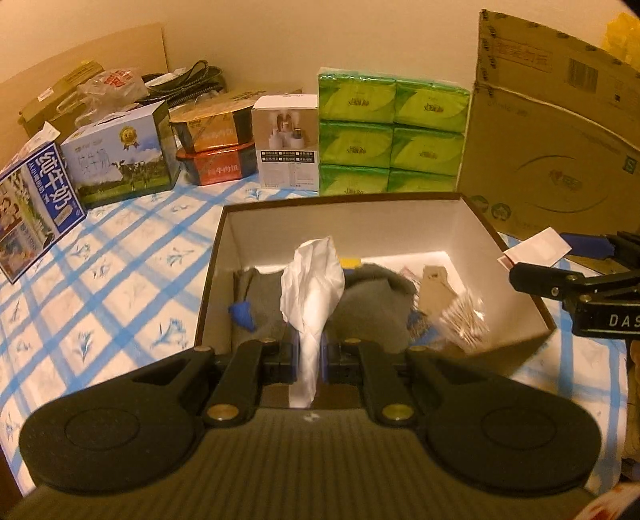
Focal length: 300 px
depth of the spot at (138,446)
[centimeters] 4.3 cm
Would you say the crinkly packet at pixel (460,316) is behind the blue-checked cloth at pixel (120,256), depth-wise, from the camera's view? no
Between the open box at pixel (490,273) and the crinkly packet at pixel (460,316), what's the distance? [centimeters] 6.9 cm
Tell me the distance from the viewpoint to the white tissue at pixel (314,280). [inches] 6.0 in
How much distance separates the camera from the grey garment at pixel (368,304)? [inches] 11.1 in
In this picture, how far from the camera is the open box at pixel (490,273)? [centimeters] 33.6 cm
